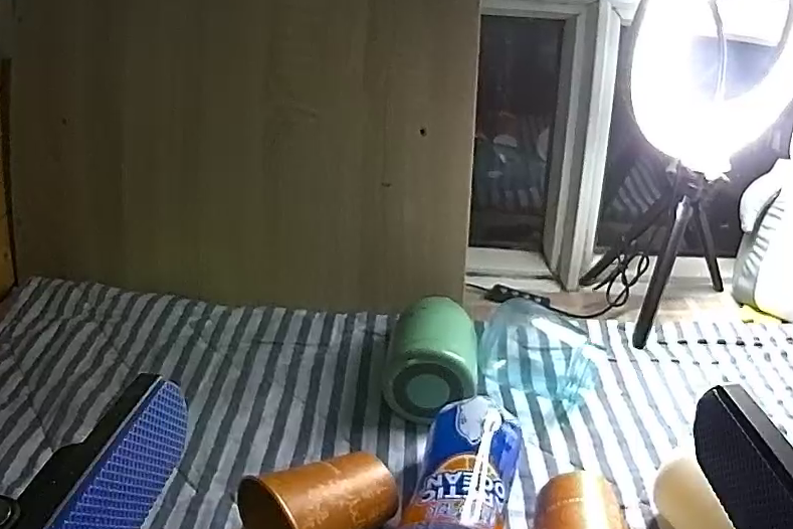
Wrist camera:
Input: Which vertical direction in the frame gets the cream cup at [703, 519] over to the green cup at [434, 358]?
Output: up
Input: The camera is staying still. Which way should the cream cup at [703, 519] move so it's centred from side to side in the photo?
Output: left
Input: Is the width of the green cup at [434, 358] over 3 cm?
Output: yep
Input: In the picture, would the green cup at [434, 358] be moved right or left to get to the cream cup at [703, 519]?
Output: right
